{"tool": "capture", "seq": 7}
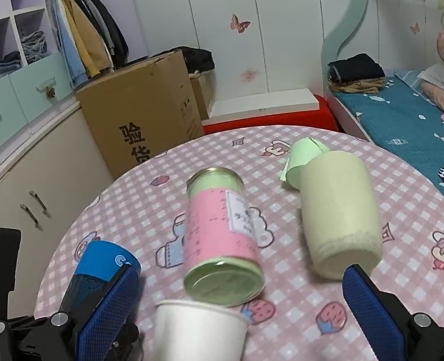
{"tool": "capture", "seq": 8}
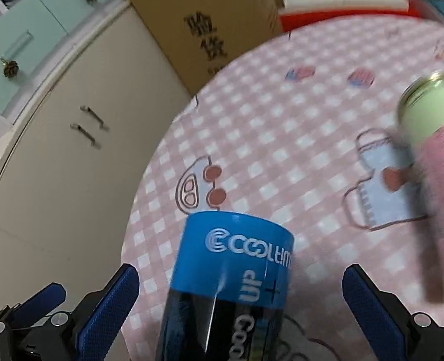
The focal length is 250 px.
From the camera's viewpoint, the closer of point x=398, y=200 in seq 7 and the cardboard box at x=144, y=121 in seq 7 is point x=398, y=200 in seq 7.
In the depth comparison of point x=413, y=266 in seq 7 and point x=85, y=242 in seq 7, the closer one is point x=413, y=266 in seq 7.
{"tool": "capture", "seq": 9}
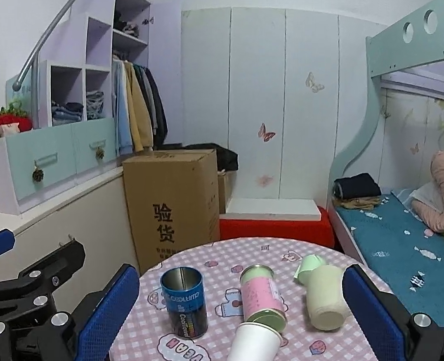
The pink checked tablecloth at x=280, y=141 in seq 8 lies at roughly 21.5 centimetres from the camera.
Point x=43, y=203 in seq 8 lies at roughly 56.2 centimetres from the camera.
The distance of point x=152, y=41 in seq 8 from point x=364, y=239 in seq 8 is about 106.4 centimetres.
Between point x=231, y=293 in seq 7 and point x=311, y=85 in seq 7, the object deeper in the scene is point x=311, y=85 in seq 7.
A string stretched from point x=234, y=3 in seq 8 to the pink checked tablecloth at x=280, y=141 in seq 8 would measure 76.6 centimetres.
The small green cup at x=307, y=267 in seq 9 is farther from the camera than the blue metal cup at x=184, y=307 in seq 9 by 13.3 centimetres.
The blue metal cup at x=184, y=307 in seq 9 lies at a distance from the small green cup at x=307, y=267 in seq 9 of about 26.7 centimetres.
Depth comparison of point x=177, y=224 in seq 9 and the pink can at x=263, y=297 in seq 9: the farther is point x=177, y=224 in seq 9.
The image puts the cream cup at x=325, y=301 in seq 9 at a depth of 35.2 centimetres.
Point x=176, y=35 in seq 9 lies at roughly 164.7 centimetres from the camera.
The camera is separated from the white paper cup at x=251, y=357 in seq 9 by 27.3 centimetres.
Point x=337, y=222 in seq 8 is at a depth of 16.0 centimetres.
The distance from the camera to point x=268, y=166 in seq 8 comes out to 20.7 centimetres.
